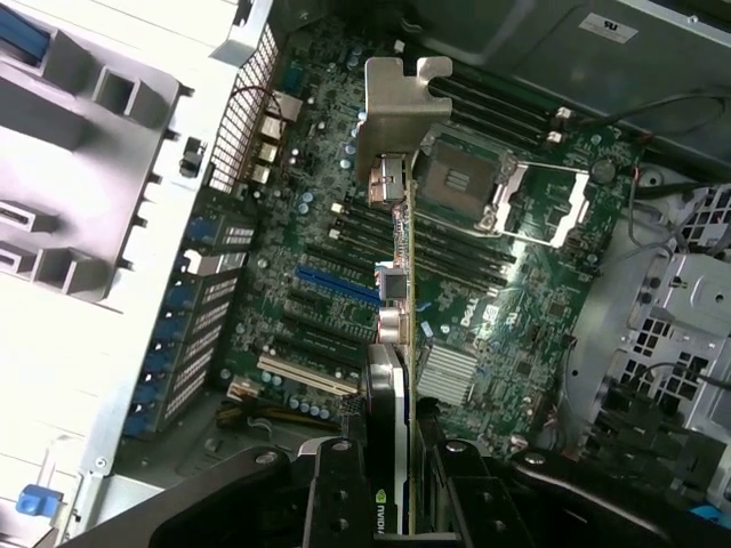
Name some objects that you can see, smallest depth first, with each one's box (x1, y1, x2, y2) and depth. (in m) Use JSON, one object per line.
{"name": "gray plastic panel", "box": [0, 34, 180, 300], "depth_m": 0.382}
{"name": "silver heatsink", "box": [417, 345, 477, 406], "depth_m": 0.386}
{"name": "green motherboard", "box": [215, 21, 642, 456], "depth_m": 0.387}

